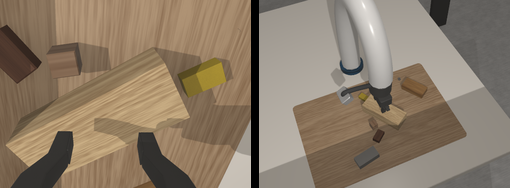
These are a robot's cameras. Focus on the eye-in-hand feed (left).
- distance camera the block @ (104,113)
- 16.6 centimeters
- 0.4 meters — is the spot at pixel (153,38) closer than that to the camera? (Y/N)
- Y
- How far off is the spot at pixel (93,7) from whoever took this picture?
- 16.5 centimeters
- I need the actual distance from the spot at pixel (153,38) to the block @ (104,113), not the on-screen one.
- 7.5 centimeters
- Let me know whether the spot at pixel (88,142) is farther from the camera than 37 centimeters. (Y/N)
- N
